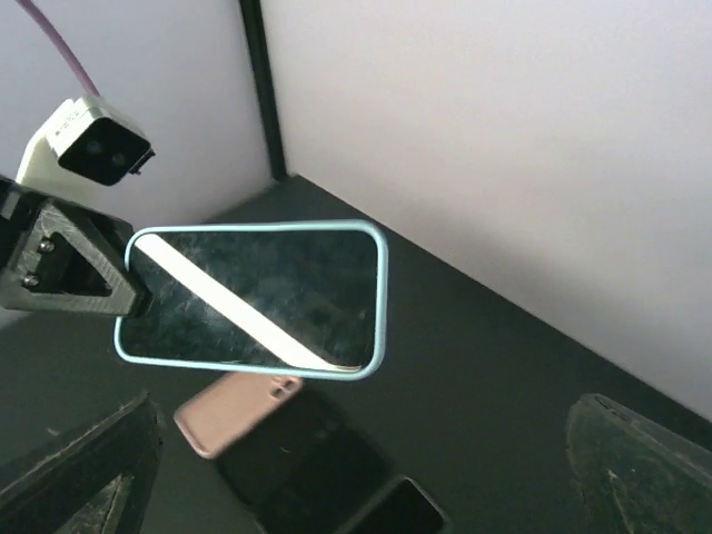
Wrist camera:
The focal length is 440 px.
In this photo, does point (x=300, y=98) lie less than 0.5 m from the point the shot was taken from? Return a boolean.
false

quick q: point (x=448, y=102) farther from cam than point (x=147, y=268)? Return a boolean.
true

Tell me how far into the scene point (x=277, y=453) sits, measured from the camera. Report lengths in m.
around 0.514 m

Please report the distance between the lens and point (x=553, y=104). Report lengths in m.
around 0.471 m

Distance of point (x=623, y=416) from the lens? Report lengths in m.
around 0.078 m

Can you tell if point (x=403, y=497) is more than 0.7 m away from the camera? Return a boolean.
false

